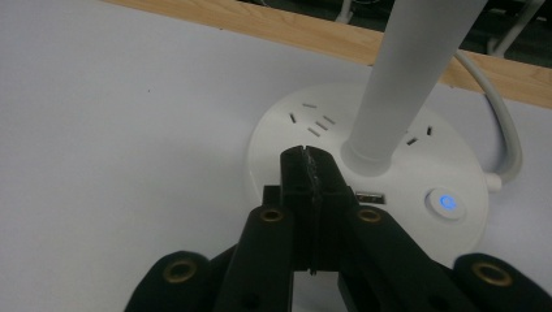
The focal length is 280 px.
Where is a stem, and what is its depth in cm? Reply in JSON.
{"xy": [417, 72], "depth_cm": 8.9}
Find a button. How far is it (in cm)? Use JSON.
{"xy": [448, 203], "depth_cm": 12.2}
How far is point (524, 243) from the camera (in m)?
0.15
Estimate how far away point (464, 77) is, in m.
0.26
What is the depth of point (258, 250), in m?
0.06
